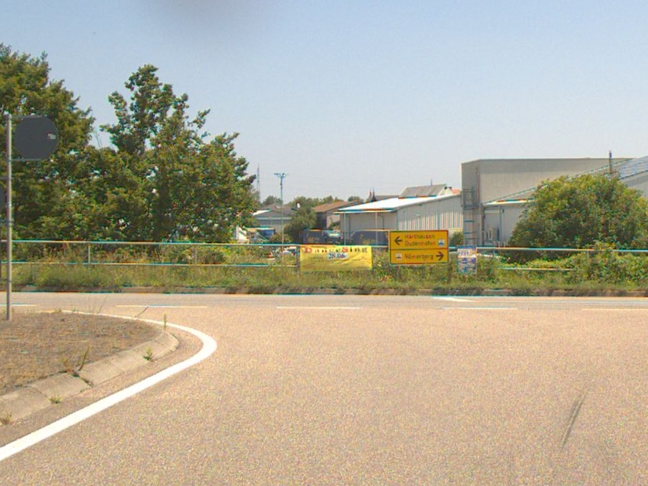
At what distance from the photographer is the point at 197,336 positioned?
16343 millimetres

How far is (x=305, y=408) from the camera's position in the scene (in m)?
9.89

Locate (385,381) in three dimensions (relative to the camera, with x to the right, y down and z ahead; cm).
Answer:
(56, 121, 1142)

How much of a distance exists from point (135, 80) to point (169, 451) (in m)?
32.3

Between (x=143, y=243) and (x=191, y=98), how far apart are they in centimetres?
680

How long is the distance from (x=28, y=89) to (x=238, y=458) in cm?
3352

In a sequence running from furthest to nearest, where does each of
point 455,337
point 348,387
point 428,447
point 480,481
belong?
point 455,337 → point 348,387 → point 428,447 → point 480,481

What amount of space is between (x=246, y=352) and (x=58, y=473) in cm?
681

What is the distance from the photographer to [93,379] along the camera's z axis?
36.9 feet

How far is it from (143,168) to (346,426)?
3029 centimetres

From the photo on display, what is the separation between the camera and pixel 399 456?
306 inches

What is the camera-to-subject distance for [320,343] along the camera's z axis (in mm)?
15224

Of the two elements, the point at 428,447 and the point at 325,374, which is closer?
the point at 428,447

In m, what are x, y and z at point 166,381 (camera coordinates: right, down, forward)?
(-1.46, 1.21, 11.61)

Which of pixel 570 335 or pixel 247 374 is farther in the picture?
pixel 570 335

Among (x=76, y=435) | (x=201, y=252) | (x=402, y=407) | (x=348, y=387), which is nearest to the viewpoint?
(x=76, y=435)

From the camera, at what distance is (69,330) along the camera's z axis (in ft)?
49.6

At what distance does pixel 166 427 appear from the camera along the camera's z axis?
895cm

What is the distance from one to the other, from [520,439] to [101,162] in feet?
104

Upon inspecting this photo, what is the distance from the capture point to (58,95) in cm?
3994

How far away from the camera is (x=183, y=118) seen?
40.3m

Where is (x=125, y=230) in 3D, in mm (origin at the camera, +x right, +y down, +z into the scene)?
(-6327, -381, 40038)

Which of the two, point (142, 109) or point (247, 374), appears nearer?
point (247, 374)
